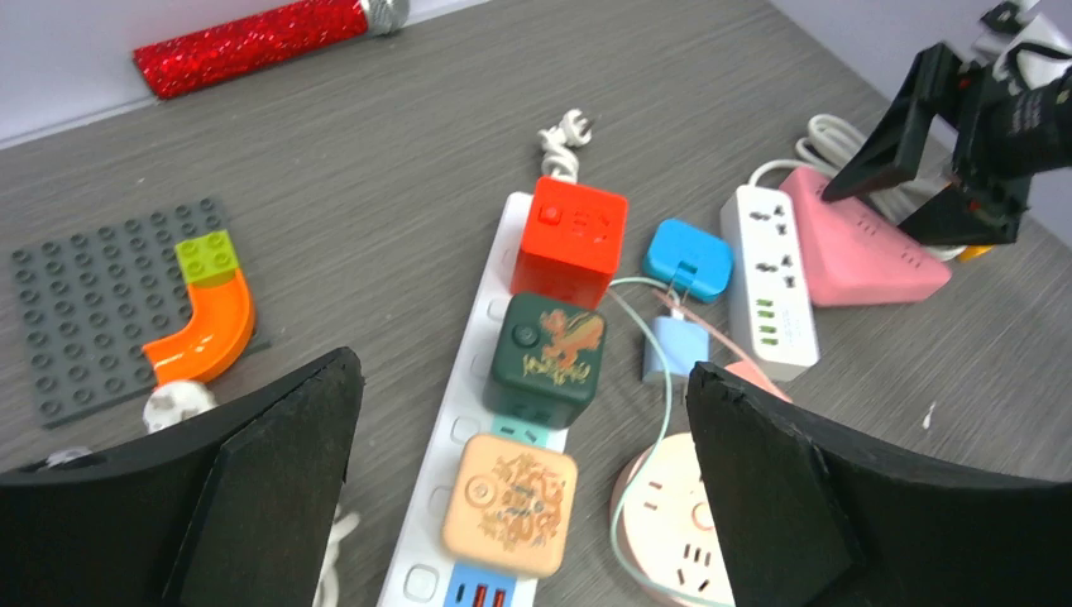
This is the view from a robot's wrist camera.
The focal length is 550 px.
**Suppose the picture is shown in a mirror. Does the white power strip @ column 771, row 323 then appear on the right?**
no

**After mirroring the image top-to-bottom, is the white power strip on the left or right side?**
right

